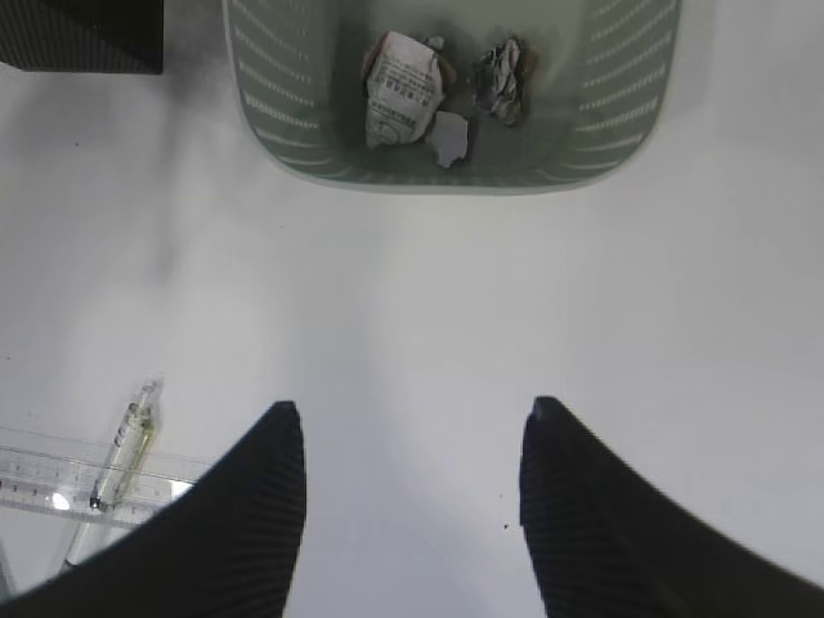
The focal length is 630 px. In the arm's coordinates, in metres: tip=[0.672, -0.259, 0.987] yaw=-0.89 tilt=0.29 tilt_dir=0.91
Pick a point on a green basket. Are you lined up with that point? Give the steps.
Green basket: pixel (299, 50)
Spot straight below the gripper: (427, 282)
Offset right in the picture ≈ -0.058 m
Offset up in the picture ≈ 0.106 m
Picture right, in the arm's axes = (cos(yaw), sin(yaw)) = (cos(-0.89), sin(-0.89)) = (0.629, -0.777)
Picture up, in the arm's axes = (-sin(yaw), cos(yaw)) = (0.777, 0.629)
Move = offset right * picture right + offset up * picture up = -0.058 * (0.629, -0.777) + 0.106 * (0.777, 0.629) = (0.046, 0.112) m
New position = tip + move = (0.672, -0.259) + (0.046, 0.112) = (0.718, -0.147) m
Distance to move = sqrt(0.046^2 + 0.112^2) = 0.121 m
Lined up (within 0.02 m)? 0.121 >= 0.02, so no
